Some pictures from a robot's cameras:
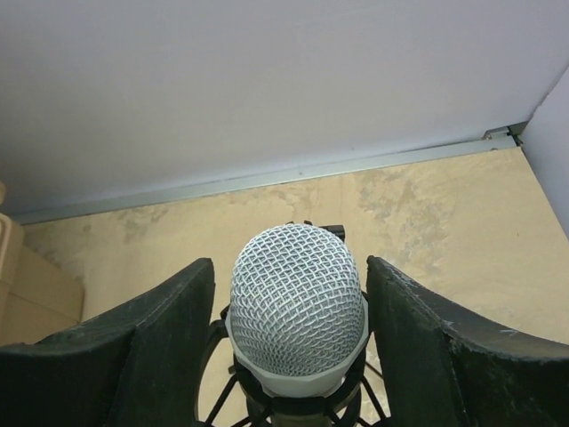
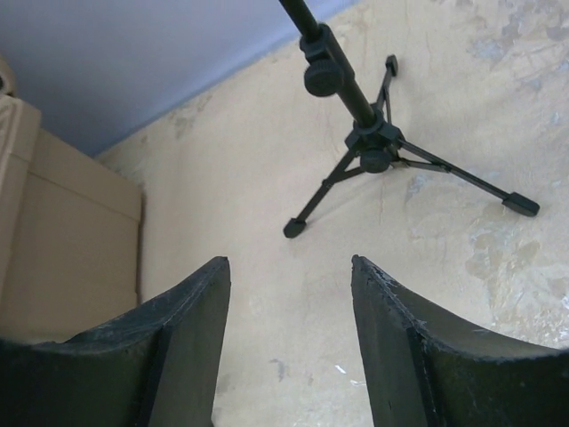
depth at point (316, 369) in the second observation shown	0.304 meters
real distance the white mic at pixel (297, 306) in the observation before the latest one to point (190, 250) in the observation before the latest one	0.449 meters
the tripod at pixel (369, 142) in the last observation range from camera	0.283 meters
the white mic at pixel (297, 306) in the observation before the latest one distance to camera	0.114 meters
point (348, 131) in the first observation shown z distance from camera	0.539 meters
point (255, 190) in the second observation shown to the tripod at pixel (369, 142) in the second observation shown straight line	0.159 meters
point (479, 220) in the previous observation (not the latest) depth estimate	0.511 meters
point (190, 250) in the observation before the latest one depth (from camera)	0.541 meters
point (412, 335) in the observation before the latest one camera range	0.089 meters
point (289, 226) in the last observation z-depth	0.352 meters
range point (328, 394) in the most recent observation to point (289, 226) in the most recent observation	0.143 meters
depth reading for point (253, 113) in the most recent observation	0.457 meters
